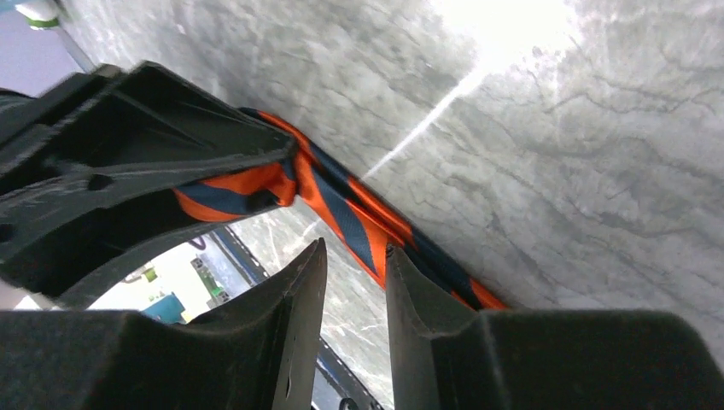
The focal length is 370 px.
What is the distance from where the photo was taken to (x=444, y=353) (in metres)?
0.045

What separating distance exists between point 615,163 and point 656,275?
0.029m

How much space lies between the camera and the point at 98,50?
467mm

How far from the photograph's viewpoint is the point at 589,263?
0.095 m

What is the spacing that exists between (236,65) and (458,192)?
13.6 cm

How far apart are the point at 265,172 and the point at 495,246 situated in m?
0.114

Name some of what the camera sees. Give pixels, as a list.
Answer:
- tie (362,226)

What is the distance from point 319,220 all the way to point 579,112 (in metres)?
0.159

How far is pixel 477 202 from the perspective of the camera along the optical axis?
0.374ft

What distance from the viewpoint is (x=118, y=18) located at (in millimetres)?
311

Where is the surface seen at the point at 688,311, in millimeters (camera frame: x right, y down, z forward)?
(72, 24, 83)

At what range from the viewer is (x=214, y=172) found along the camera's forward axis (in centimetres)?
16.2

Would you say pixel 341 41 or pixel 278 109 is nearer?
pixel 341 41

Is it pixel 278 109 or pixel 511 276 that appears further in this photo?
pixel 278 109

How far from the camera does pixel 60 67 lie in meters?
0.676

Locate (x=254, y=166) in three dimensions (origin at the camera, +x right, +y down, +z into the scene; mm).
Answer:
(-52, -17, 169)

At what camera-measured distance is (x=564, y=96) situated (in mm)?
78

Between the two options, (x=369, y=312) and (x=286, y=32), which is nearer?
(x=286, y=32)
